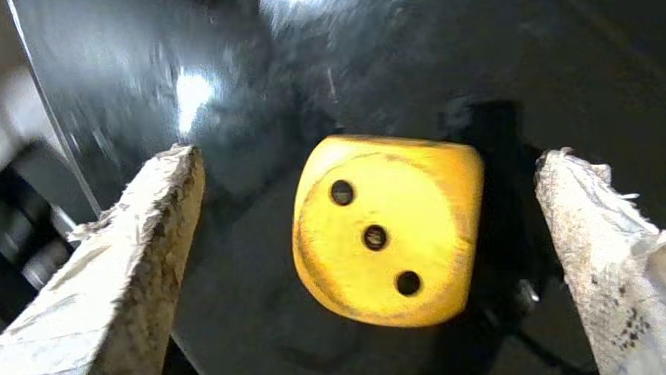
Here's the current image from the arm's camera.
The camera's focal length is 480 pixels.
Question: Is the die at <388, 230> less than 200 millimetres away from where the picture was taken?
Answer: yes

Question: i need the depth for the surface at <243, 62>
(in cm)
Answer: 19.2 centimetres from the camera.

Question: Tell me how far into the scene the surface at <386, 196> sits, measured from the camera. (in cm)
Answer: 12.0 centimetres or so.

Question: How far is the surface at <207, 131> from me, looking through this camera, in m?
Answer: Roughly 0.199 metres from the viewpoint.

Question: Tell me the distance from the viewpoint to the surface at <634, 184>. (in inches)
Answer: That's 6.1 inches.

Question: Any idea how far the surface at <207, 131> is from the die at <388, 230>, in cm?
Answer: Roughly 10.7 centimetres.

